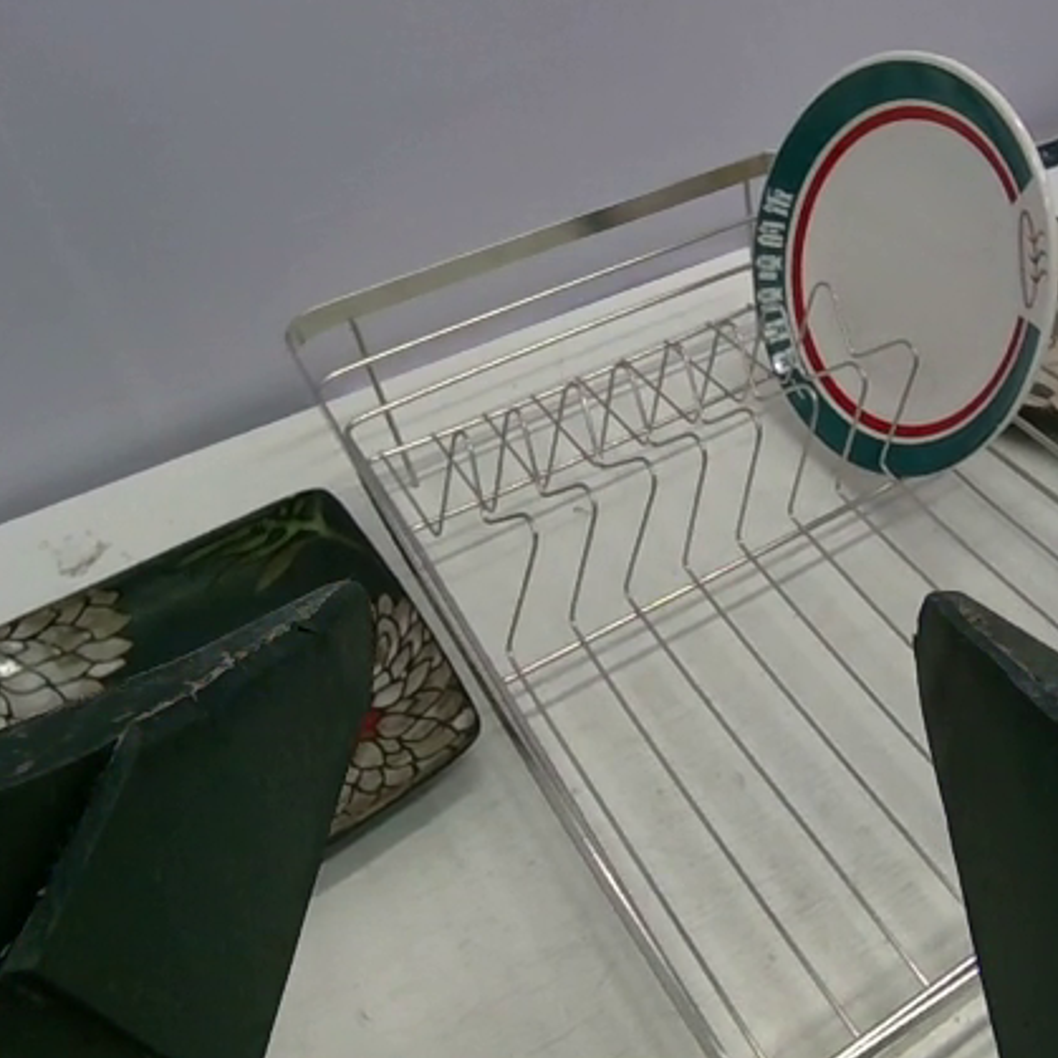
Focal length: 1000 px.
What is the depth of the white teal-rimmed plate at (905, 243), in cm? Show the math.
Actual size ≈ 19.6 cm
Edges: (905, 54), (905, 475)
Size in the image = 475 - 54 = 421 px
Depth = focal length * actual size / size in the image = 1000 * 19.6 / 421 = 46.6 cm
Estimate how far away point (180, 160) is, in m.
0.49
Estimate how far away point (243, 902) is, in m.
0.11
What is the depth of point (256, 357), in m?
0.58
